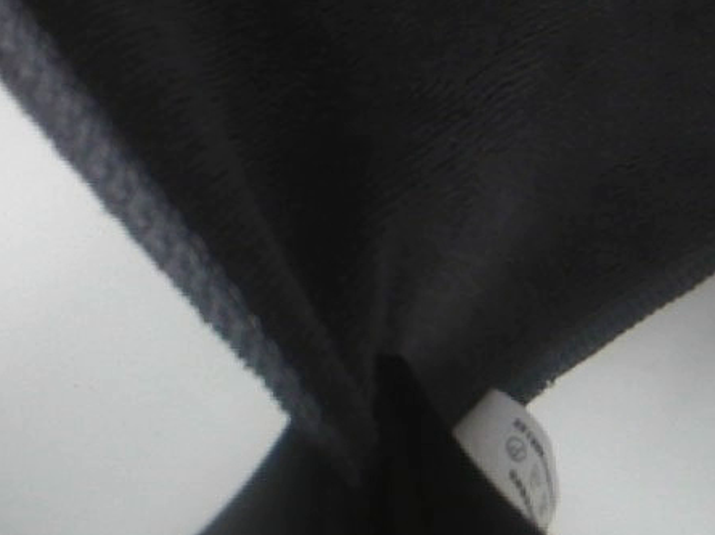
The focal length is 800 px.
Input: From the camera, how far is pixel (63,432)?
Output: Seen from the camera, pixel (63,432) lies at a depth of 9.6 inches.
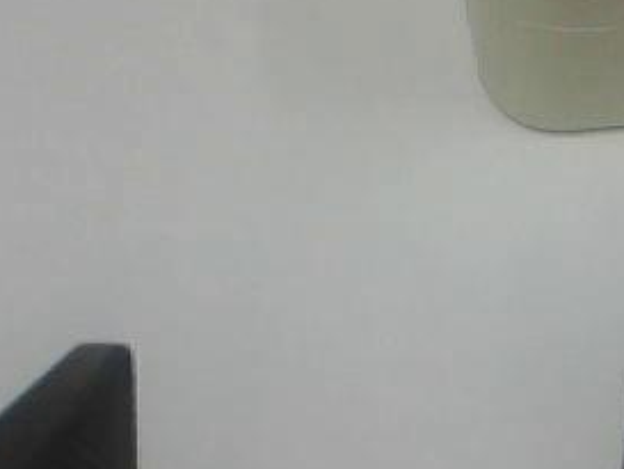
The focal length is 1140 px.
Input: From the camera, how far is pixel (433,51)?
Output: Seen from the camera, pixel (433,51) lies at a depth of 19.0 inches.
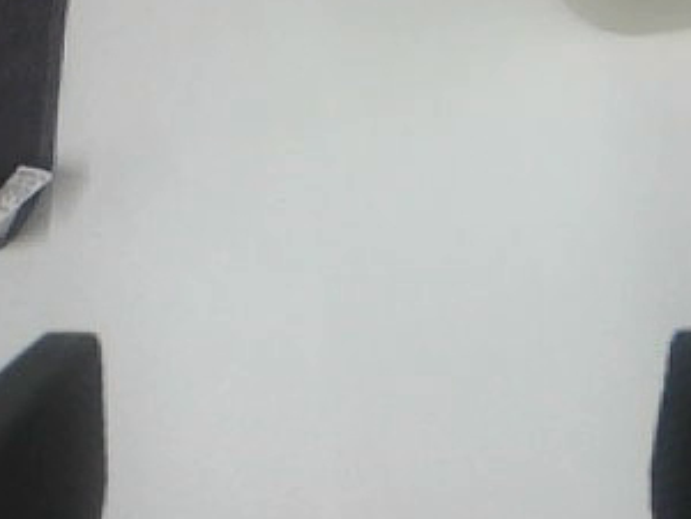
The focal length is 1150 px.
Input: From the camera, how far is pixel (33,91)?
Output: Seen from the camera, pixel (33,91) lies at a depth of 17.9 inches.
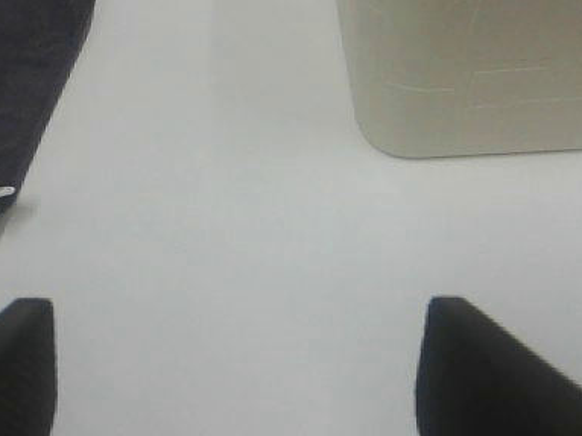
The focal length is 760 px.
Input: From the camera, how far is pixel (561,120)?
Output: Seen from the camera, pixel (561,120) lies at a depth of 16.9 inches.
